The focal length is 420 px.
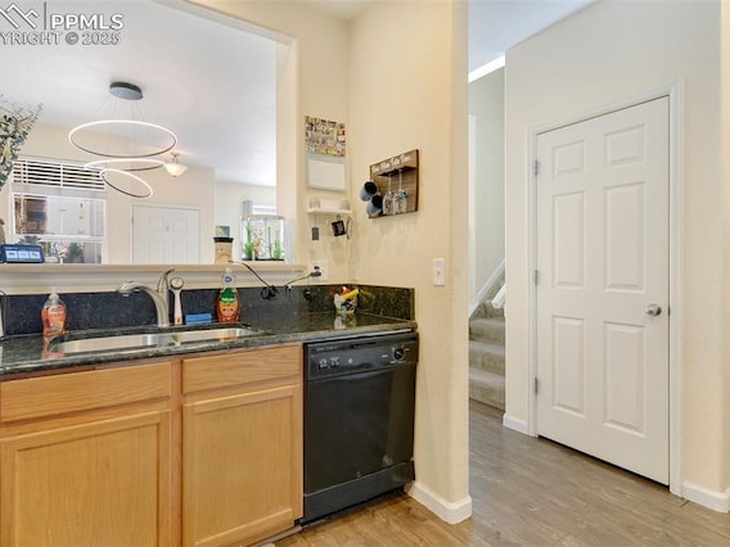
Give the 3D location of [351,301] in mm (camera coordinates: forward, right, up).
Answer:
(2444, -78, -163)

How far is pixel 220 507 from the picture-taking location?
65.0 inches

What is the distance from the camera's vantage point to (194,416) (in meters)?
1.59

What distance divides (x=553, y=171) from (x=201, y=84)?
2.99 m

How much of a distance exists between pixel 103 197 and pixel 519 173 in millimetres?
5114

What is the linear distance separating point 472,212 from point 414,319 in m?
2.92

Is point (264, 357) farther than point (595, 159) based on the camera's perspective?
No

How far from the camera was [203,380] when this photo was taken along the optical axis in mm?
1601

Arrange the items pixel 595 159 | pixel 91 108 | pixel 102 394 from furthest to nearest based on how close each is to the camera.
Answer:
pixel 91 108
pixel 595 159
pixel 102 394

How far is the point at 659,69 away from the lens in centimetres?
221

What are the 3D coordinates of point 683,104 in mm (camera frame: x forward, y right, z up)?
(2104, 1642, 871)

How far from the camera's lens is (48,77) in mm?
3557

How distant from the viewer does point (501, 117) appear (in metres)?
4.75

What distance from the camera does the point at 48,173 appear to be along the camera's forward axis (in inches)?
199

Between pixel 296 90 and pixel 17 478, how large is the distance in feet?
7.02

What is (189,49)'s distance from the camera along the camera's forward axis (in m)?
3.03

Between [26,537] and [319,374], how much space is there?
1071 mm

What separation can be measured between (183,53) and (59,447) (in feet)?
9.18

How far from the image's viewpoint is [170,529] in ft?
5.12

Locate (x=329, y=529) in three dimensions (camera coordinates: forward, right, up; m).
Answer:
(1.89, -0.16, -1.17)

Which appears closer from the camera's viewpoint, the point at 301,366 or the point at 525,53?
the point at 301,366

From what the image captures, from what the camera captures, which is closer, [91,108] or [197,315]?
[197,315]

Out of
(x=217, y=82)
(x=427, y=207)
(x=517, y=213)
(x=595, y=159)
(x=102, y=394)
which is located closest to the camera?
(x=102, y=394)
